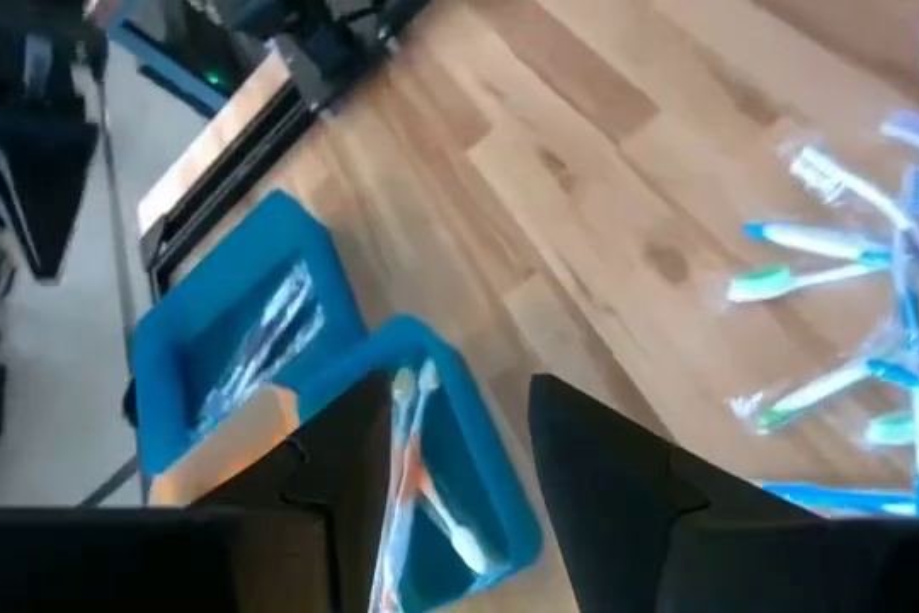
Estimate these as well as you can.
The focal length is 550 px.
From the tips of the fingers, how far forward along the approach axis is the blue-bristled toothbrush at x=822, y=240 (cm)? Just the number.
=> 21.3
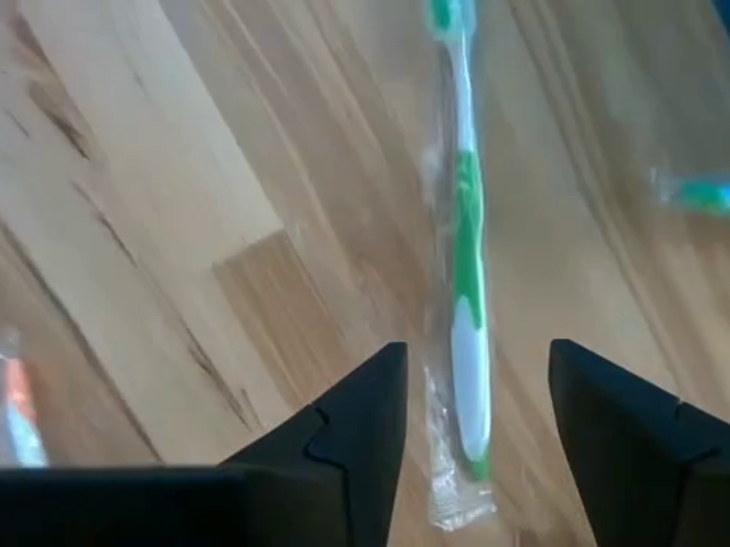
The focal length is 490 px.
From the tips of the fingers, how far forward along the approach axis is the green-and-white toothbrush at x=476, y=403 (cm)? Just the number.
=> 5.3
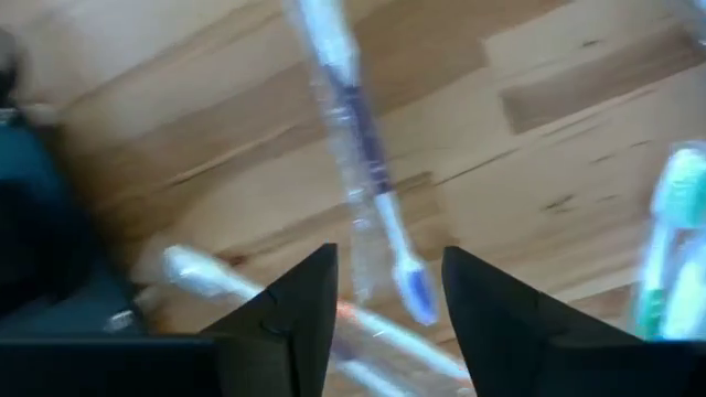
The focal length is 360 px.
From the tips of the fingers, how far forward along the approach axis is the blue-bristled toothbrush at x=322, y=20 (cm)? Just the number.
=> 7.5
